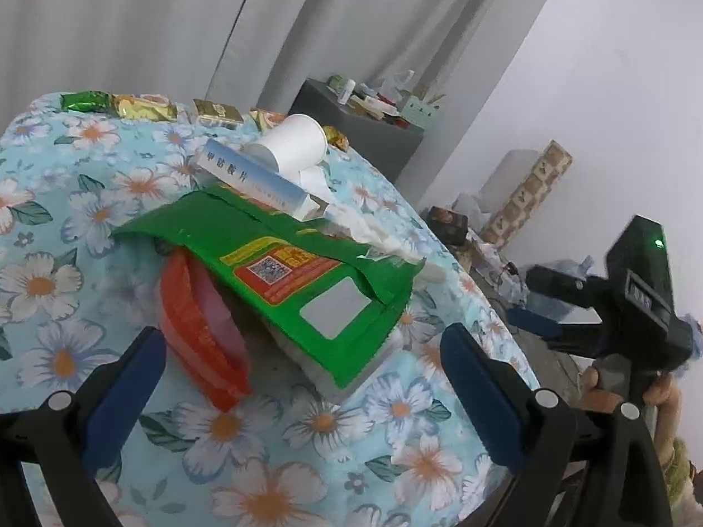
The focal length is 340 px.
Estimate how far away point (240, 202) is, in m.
0.250
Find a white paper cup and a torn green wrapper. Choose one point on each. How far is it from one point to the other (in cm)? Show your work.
White paper cup: pixel (291, 147), depth ≈ 38.4 cm
Torn green wrapper: pixel (291, 271), depth ≈ 17.2 cm
Difference across the image ≈ 11.8 cm
Depth difference = 38.4 - 17.2 = 21.2 cm
Distance = sqrt(difference across the image^2 + depth difference^2) = sqrt(11.8^2 + 21.2^2) = 24.3 cm
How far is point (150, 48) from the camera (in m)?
0.868
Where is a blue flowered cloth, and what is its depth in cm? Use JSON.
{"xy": [307, 498], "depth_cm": 15.7}
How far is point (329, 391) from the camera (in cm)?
19.5
